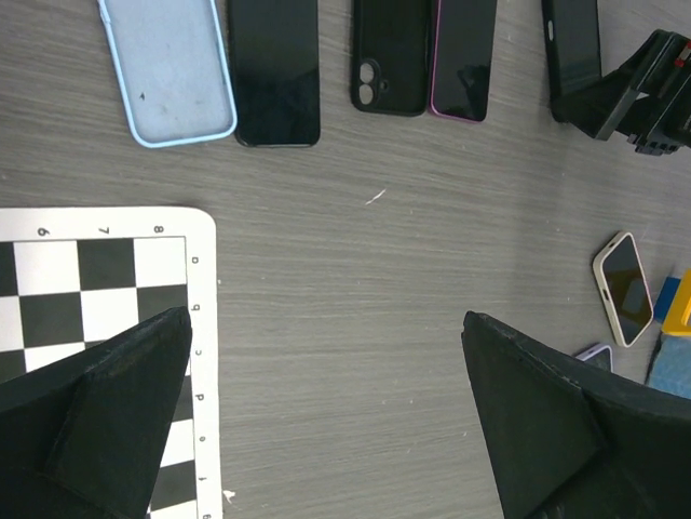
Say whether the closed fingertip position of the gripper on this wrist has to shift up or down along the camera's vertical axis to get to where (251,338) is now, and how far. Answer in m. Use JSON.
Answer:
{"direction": "down", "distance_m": 0.048}

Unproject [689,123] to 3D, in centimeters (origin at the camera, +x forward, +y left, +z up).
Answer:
(42.1, -30.7, 12.1)

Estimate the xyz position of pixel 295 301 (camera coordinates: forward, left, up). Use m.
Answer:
(0.405, 0.044, -0.036)

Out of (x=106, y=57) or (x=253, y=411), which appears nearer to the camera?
(x=106, y=57)

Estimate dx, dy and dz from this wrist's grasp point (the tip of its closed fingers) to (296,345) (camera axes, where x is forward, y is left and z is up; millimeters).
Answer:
(263, 37, -57)

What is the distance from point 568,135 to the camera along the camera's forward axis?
0.542 metres

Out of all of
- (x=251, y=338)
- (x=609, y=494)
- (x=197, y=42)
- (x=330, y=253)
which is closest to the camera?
(x=609, y=494)

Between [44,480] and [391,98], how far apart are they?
0.399 meters

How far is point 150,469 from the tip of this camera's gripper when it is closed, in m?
0.064

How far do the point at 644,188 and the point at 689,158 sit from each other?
0.114 m

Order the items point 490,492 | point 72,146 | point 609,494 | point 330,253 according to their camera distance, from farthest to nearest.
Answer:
1. point 490,492
2. point 330,253
3. point 72,146
4. point 609,494

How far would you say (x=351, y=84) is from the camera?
0.401 meters

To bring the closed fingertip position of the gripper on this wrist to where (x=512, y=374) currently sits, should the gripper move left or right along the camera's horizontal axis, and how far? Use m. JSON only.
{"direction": "right", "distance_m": 0.046}

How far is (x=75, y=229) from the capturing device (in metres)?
0.316

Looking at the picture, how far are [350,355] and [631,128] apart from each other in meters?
0.351

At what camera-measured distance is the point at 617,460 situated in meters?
0.070

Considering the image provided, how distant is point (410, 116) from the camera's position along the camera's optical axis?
0.427 m

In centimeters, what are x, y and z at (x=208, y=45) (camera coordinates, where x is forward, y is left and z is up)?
(33.8, 10.0, 15.6)

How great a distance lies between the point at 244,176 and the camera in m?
0.369

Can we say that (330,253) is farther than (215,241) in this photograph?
Yes

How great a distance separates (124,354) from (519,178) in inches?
19.29

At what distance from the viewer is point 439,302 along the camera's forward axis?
0.485 meters

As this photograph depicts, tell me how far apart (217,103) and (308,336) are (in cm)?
20.8

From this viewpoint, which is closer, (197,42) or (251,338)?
(197,42)

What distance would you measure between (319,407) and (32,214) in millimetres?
280

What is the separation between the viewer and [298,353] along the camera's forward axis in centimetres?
41.4

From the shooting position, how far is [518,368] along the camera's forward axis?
105mm
